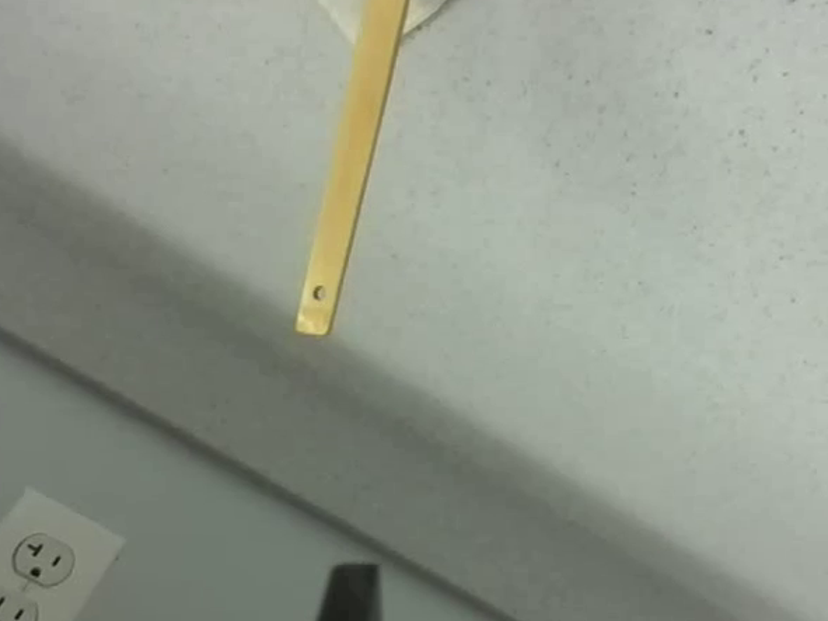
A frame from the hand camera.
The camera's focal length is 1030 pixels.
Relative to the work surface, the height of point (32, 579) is 23.1 cm.
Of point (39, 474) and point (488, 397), point (39, 474) is higher.
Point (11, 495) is 19.1 cm above the work surface.
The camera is 43.6 cm above the work surface.
